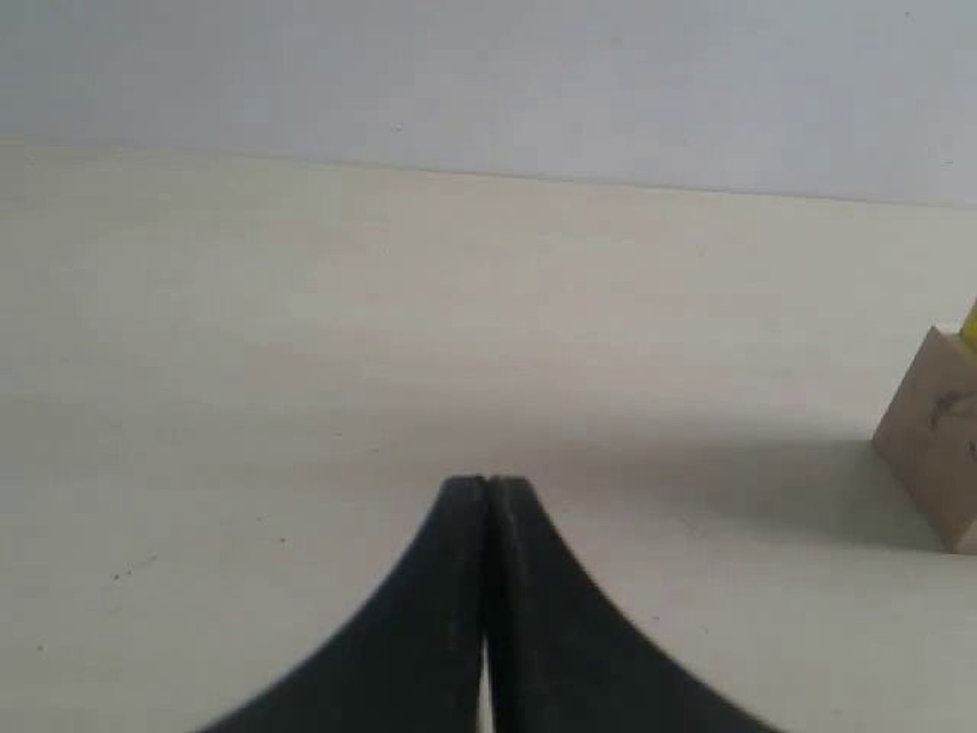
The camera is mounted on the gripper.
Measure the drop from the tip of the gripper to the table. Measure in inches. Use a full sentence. To bring its tips level with the table, the hand must descend 6.8 inches.
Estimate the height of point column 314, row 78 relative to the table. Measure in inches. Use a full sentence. Measured up from the table, point column 314, row 78 is at 2.8 inches.
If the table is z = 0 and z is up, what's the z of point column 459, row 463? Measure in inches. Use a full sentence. Relative to the table, the height of point column 459, row 463 is 0.0 inches.
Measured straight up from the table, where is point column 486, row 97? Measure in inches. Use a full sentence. Relative to the table, the height of point column 486, row 97 is 2.6 inches.
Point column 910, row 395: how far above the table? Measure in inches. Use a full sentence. Point column 910, row 395 is 1.5 inches above the table.
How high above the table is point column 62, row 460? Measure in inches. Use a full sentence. Measured up from the table, point column 62, row 460 is at 0.0 inches.
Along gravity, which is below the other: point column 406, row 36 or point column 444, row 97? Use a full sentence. Of point column 406, row 36 and point column 444, row 97, point column 444, row 97 is lower.
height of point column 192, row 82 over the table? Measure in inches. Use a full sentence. Measured up from the table, point column 192, row 82 is at 2.3 inches.
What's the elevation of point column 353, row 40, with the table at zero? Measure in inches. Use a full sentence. Relative to the table, the height of point column 353, row 40 is 4.0 inches.
